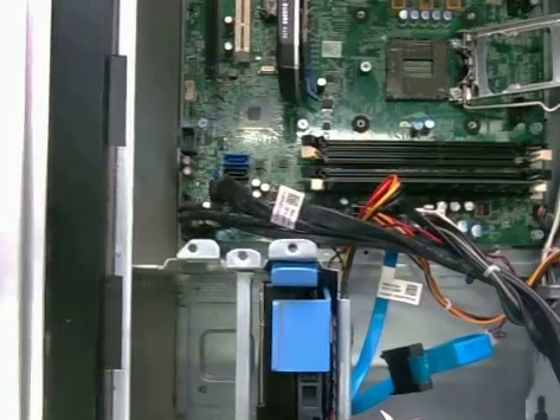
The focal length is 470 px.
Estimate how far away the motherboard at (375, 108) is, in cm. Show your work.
Actual span ≈ 24.2 cm
Edges: (182, 102), (543, 114)
Apparent span = sqrt((543 - 182)^2 + (114 - 102)^2) = 361 px
Depth = focal length * actual span / apparent span = 470 * 24.2 / 361 = 31.5 cm
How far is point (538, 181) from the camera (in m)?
0.293
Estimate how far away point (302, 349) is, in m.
0.170
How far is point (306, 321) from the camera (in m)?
0.171
